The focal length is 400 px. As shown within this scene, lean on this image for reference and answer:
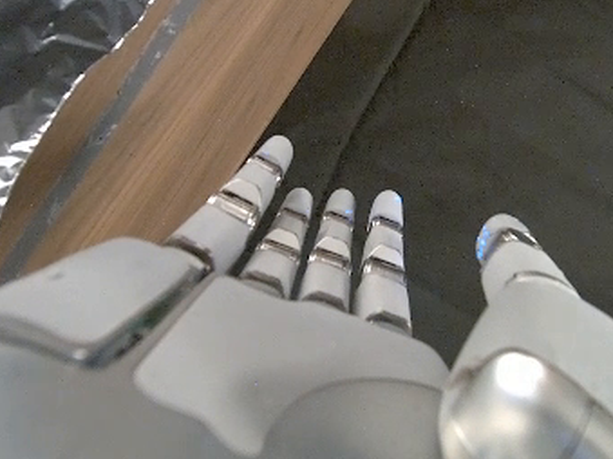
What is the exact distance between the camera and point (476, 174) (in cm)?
47.7

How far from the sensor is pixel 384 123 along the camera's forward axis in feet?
1.574

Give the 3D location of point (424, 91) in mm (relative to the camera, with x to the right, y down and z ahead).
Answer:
(145, -157, 471)

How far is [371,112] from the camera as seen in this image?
0.480 meters

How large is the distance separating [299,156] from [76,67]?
315mm

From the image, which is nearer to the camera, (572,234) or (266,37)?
(266,37)

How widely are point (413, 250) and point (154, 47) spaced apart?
35.9 cm

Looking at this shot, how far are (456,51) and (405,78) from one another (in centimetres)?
7.0

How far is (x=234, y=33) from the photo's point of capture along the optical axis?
29.1 centimetres

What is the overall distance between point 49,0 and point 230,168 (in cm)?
30.7

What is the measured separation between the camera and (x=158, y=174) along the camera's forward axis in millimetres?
327

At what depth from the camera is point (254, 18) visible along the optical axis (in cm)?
30.5

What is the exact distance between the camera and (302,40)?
41.5 cm

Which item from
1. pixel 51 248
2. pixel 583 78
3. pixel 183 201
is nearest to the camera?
pixel 51 248

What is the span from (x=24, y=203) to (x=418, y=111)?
396mm

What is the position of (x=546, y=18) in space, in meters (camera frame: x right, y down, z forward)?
(0.300, -0.243, 0.458)

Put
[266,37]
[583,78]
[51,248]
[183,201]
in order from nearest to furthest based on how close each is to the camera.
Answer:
[51,248]
[266,37]
[183,201]
[583,78]

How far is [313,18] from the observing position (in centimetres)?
40.9

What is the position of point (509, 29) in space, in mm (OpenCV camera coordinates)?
(251, -228, 460)

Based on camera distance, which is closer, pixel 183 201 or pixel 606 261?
pixel 183 201

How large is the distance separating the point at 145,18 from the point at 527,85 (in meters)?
0.442

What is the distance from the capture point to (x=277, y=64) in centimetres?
39.9

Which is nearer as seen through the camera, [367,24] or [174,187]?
[174,187]
